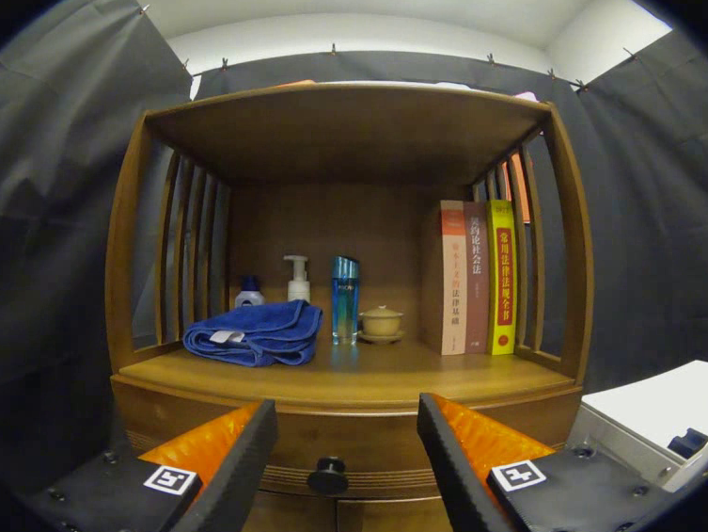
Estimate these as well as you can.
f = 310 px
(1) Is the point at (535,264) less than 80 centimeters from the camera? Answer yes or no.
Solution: Yes.
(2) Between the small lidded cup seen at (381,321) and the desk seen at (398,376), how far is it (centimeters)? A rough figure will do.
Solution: The segment joining the desk seen at (398,376) and the small lidded cup seen at (381,321) has a length of 20 centimeters.
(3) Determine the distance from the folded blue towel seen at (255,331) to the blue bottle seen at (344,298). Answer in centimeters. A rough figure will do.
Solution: Straight-line distance, the folded blue towel seen at (255,331) to the blue bottle seen at (344,298): 22 centimeters.
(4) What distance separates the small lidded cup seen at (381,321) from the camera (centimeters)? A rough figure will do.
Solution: Seen from the camera, the small lidded cup seen at (381,321) lies at a depth of 55 centimeters.
